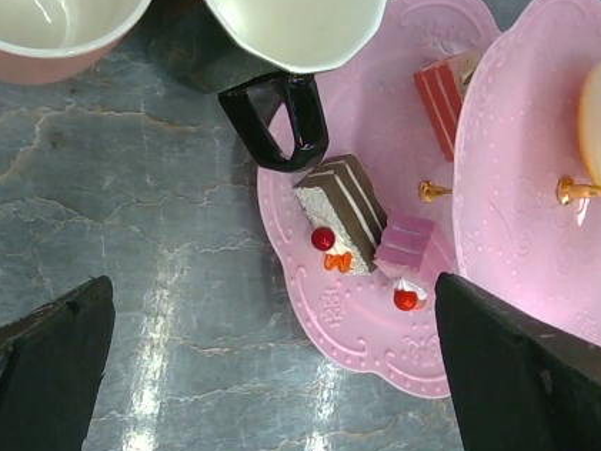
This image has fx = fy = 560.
Is the surface at <354, 184> nearer to the point the photo was taken from than the surface at <597, 137>? True or false?
=> False
Any idea how far the surface at <113, 77> is from the surface at <600, 259>? Answer in cm. Number only.
=> 27.9
What's the z-distance of the surface at <113, 77> from the camera? Answer in cm. Number only.
=> 27.9
Tell me the distance from the viewpoint to the surface at <498, 19>. Answer in cm. Number only.
=> 41.3
From the viewpoint of this shot, is the surface at <600, 259> under 60 centimeters away? True or false?
=> True
Depth reading at the surface at <379, 357>? Answer in cm. Number only.
=> 35.1
